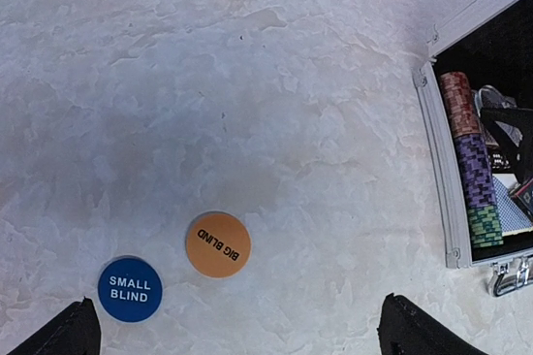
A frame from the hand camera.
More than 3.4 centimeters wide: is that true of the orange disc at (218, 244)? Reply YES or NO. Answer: YES.
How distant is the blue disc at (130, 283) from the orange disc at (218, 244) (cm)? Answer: 7.2
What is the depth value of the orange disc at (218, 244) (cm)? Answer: 25.0
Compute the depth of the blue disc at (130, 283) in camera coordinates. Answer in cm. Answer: 23.2
